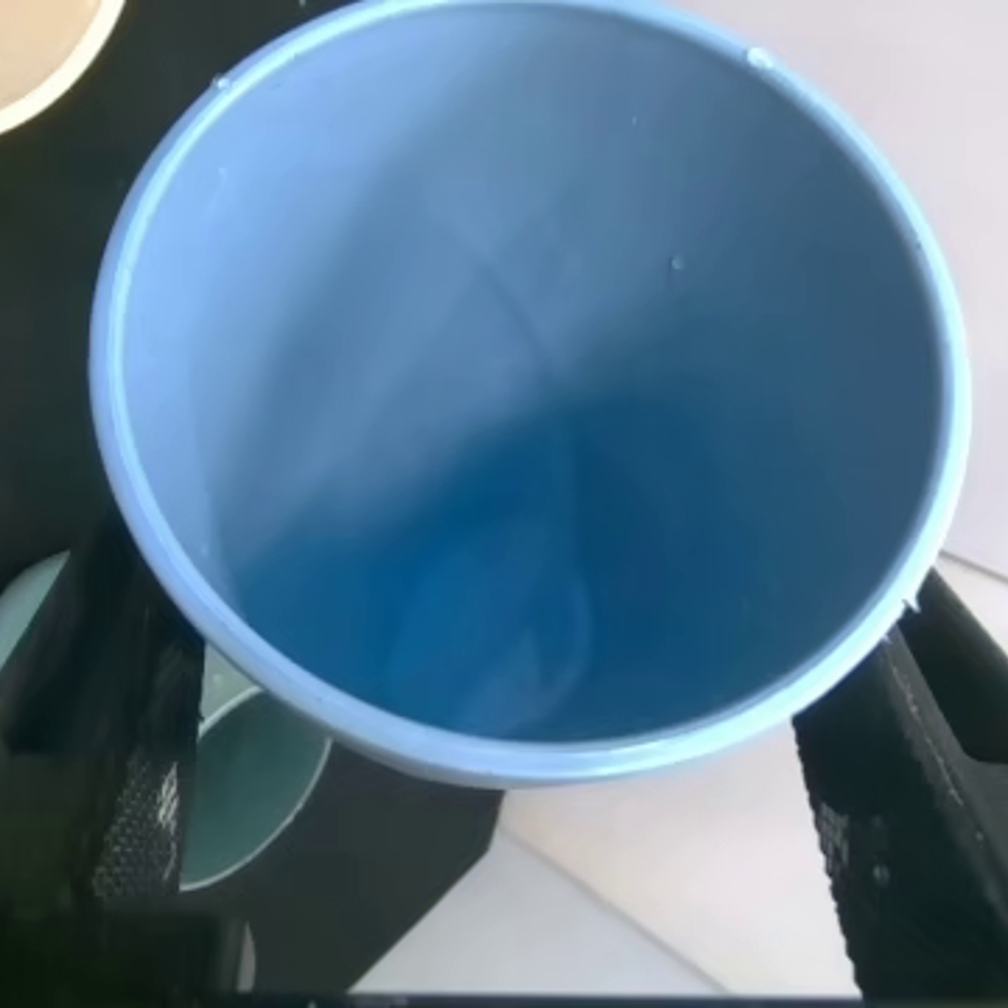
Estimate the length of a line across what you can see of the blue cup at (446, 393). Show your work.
True size ≈ 7.5 cm
Endpoints: (93, 393), (967, 393)
Size in pixels = 967 - 93 = 874 px
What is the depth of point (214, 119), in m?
0.086
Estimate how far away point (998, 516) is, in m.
0.436
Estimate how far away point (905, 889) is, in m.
0.079
